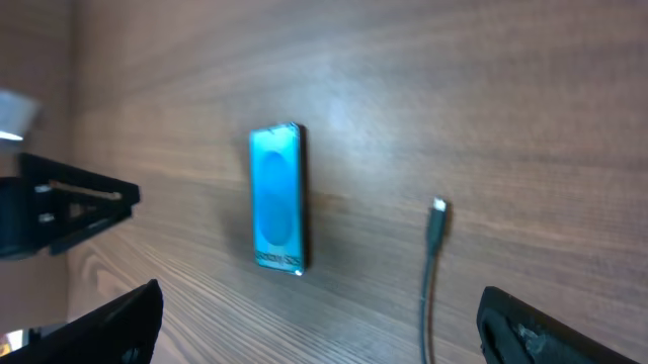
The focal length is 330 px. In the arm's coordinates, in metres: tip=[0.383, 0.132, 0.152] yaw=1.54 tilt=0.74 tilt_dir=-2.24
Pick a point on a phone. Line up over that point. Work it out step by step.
Phone: pixel (277, 145)
Spot straight below the gripper: (463, 229)
Gap right in the image: about -0.174 m
Gap up in the image: about 0.068 m
Image right, in the arm's axes = (cos(yaw), sin(yaw)) = (cos(1.54), sin(1.54)) = (0.031, 1.000)
Image up, in the arm's axes = (-sin(yaw), cos(yaw)) = (-1.000, 0.031)
Move = gap right * image right + gap up * image up = -0.174 * (0.031, 1.000) + 0.068 * (-1.000, 0.031) = (-0.073, -0.172) m
Target = tip + move = (0.383, 0.132) + (-0.073, -0.172) = (0.310, -0.040) m
Distance to move = sqrt((-0.073)^2 + (-0.172)^2) = 0.187 m
Lined up before the move (within 0.02 m)? 0.187 >= 0.02, so no
